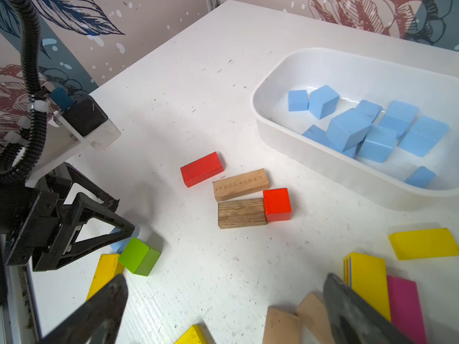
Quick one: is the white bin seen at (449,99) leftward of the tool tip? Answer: no
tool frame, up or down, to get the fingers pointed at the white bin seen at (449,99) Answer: up
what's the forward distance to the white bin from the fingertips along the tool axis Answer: 18.4 centimeters
